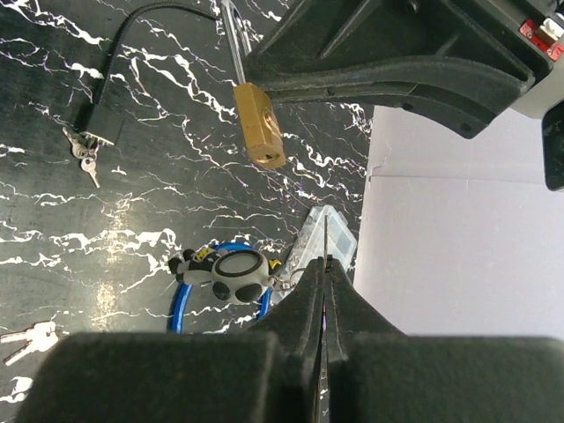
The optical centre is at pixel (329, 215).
so where's the brass padlock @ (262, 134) relative to the camera? x, y, z please, in m, axes x right, y down, z forward.
(-0.025, -0.031, 0.145)
Assuming the axes x right, y down, z forward, what is the location of the key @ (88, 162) in m relative to the camera?
(-0.246, -0.054, 0.388)
